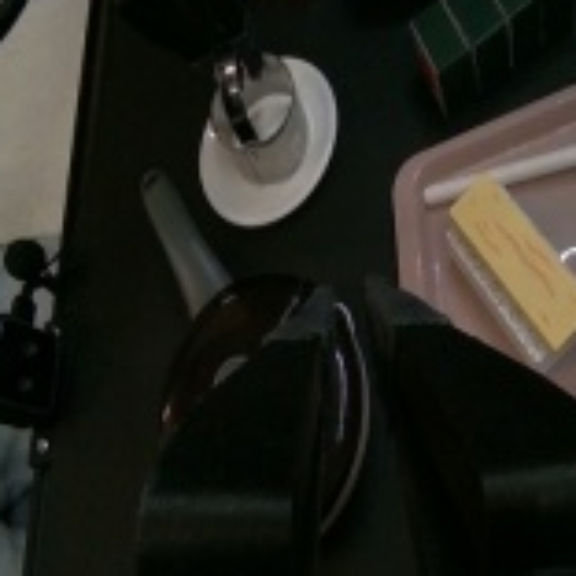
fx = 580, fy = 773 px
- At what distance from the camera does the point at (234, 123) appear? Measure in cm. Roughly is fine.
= 35
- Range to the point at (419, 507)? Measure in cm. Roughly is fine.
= 11
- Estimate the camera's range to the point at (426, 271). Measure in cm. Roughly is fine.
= 31
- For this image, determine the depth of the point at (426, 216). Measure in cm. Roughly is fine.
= 33
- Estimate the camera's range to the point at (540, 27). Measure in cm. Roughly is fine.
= 32
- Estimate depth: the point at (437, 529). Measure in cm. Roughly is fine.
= 11
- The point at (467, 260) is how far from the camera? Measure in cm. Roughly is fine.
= 30
